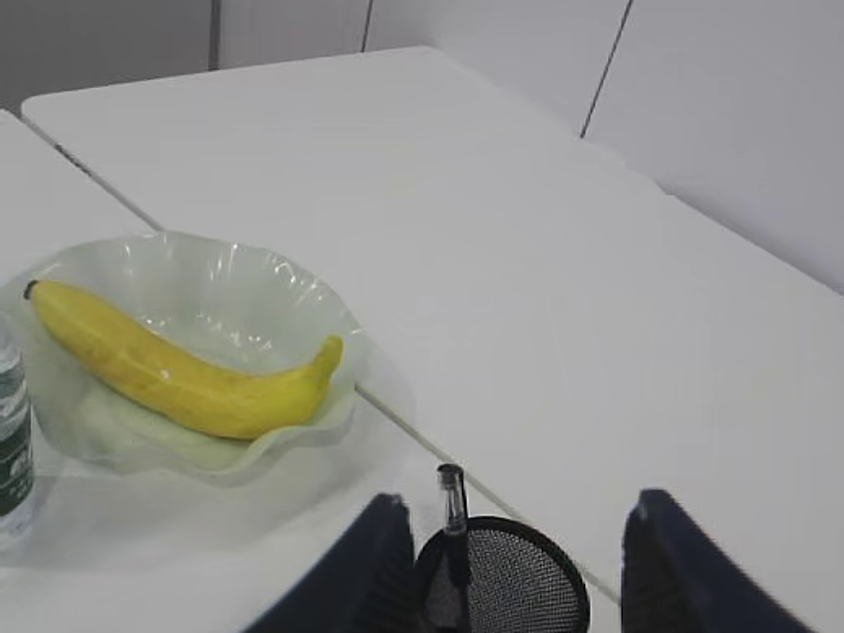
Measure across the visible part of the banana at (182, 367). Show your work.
Real size ≈ 16.3 cm
Edges: (61, 344), (324, 395)
Size in pixels = √((324 - 61)² + (395 - 344)²) = 268 px
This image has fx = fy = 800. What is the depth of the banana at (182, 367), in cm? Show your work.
Distance from the camera = focal length × real size / size in pixels = 800 × 16.3 / 268 = 48.7 cm
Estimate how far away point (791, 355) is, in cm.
80.0
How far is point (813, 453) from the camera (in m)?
0.685
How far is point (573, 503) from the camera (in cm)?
56.0
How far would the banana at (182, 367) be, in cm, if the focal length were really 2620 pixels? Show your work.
Distance from the camera = focal length × real size / size in pixels = 2620 × 16.3 / 268 = 159.4 cm
